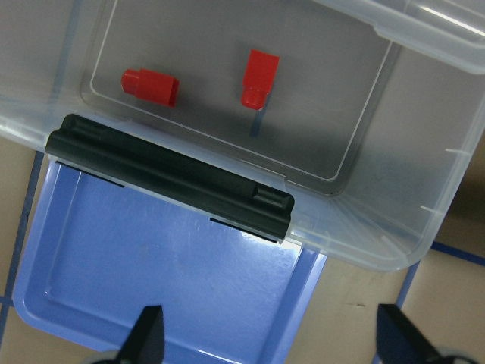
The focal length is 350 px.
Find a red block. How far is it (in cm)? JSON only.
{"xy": [157, 87], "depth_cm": 37.0}
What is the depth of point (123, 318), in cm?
44.2
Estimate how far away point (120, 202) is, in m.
0.422
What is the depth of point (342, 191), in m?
0.411
